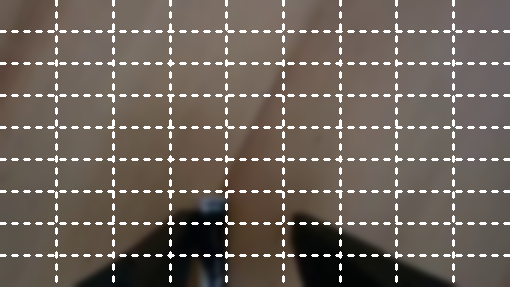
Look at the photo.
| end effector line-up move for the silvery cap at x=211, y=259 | left 1 centimetre; down 0 centimetres |
